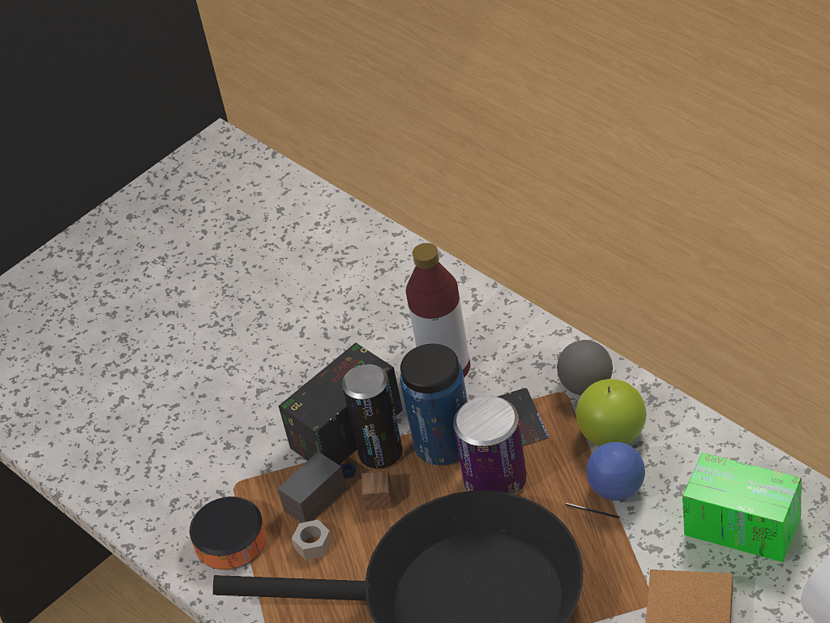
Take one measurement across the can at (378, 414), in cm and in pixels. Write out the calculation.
True size ≈ 5.1 cm
Endpoints: (351, 421), (394, 411)
Size in pixels = √((394 − 351)² + (421 − 411)²) = 44 px
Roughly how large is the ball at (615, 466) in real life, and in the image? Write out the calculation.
True size ≈ 6.5 cm
Endpoints: (615, 442), (615, 500)
Size in pixels = 500 − 442 = 58 px
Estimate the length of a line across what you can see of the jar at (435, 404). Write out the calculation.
True size ≈ 7.0 cm
Endpoints: (406, 410), (466, 398)
Size in pixels = √((466 − 406)² + (410 − 398)²) = 61 px
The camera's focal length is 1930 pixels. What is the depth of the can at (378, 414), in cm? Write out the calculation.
Distance = focal length × true size ÷ size in pixels = 1930 × 5.1 ÷ 44 = 223.7 cm
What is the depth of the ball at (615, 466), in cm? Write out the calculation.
Distance = focal length × true size ÷ size in pixels = 1930 × 6.5 ÷ 58 = 216.3 cm
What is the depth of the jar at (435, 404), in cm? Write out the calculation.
Distance = focal length × true size ÷ size in pixels = 1930 × 7.0 ÷ 61 = 221.5 cm
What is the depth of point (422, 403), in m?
2.196
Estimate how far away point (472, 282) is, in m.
2.484
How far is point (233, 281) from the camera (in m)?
2.545
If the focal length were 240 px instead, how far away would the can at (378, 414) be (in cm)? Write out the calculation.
Distance = focal length × true size ÷ size in pixels = 240 × 5.1 ÷ 44 = 27.8 cm
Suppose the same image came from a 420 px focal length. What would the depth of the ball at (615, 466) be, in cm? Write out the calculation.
Distance = focal length × true size ÷ size in pixels = 420 × 6.5 ÷ 58 = 47.1 cm
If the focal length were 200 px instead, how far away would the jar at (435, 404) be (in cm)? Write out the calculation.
Distance = focal length × true size ÷ size in pixels = 200 × 7.0 ÷ 61 = 23.0 cm
